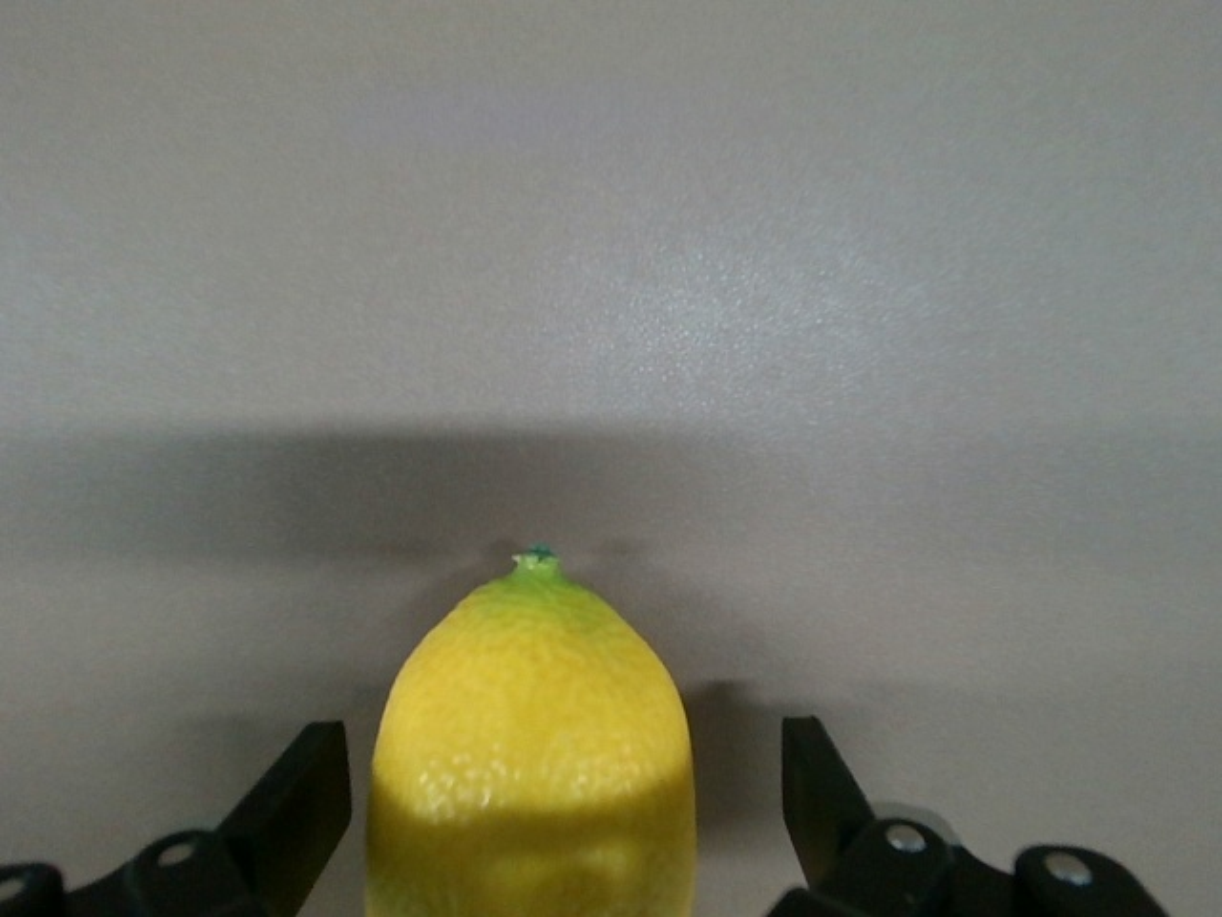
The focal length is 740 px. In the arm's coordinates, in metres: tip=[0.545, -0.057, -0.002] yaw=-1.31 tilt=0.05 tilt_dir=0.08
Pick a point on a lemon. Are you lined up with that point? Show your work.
Lemon: at (531, 793)
Going straight down, the gripper lands at: (567, 730)
Offset right in the picture ≈ -0.003 m
Offset up in the picture ≈ 0.011 m, after correcting for the viewing angle (in raw pixels, the point is below the landing spot)
Picture right, in the arm's axes = (cos(yaw), sin(yaw)) = (cos(-1.31), sin(-1.31)) = (0.258, -0.966)
Picture up, in the arm's axes = (-sin(yaw), cos(yaw)) = (0.966, 0.258)
Move = offset right * picture right + offset up * picture up = -0.003 * (0.258, -0.966) + 0.011 * (0.966, 0.258) = (0.010, 0.006) m
Goal = tip + move = (0.545, -0.057) + (0.010, 0.006) = (0.555, -0.051) m
Distance to move = sqrt(0.010^2 + 0.006^2) = 0.012 m
Lined up (within 0.02 m)? 0.012 < 0.02, so yes
